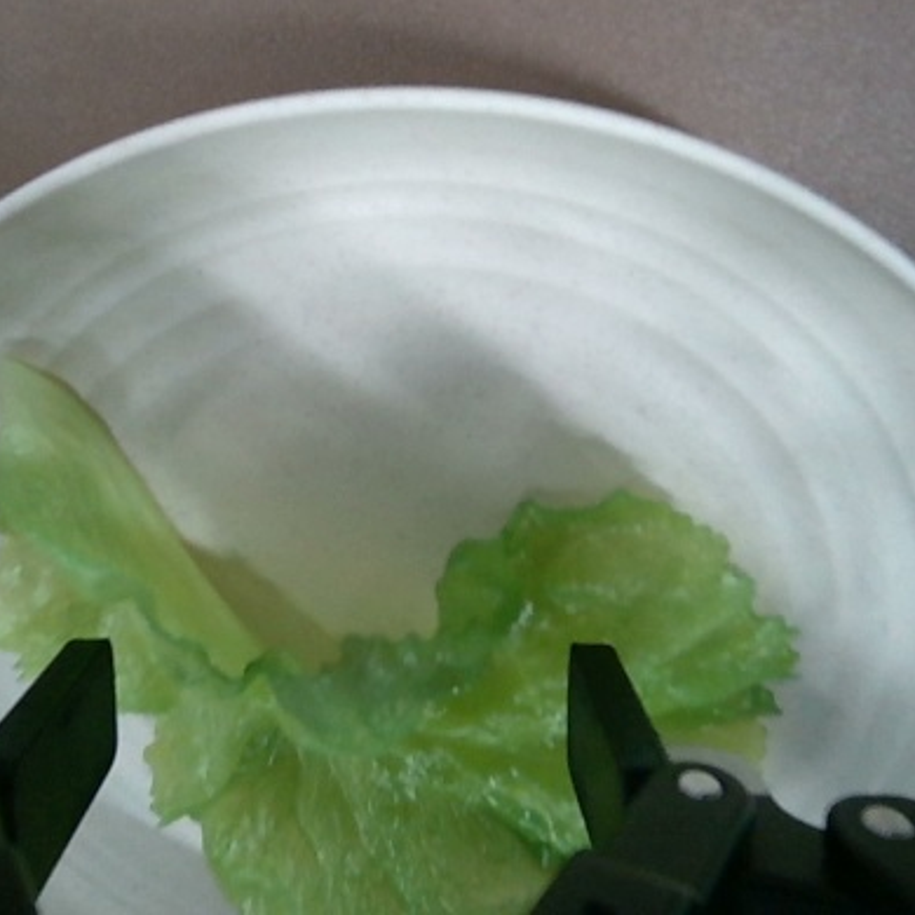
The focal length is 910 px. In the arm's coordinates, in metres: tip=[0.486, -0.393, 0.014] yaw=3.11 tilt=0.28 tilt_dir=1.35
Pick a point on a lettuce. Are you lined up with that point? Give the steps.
Lettuce: at (385, 775)
Where the gripper would land: (342, 688)
Error right in the picture ≈ 0.008 m
Error up in the picture ≈ -0.020 m
Picture right, in the arm's axes = (cos(yaw), sin(yaw)) = (cos(3.11), sin(3.11)) = (-1.000, 0.032)
Picture up, in the arm's axes = (-sin(yaw), cos(yaw)) = (-0.032, -1.000)
Move = error right * picture right + error up * picture up = 0.008 * (-1.000, 0.032) + (-0.020) * (-0.032, -1.000) = (-0.007, 0.020) m
New position = tip + move = (0.486, -0.393) + (-0.007, 0.020) = (0.479, -0.373) m
Distance to move = sqrt((-0.007)^2 + 0.020^2) = 0.021 m
Lined up (within 0.02 m)? 0.021 >= 0.02, so no
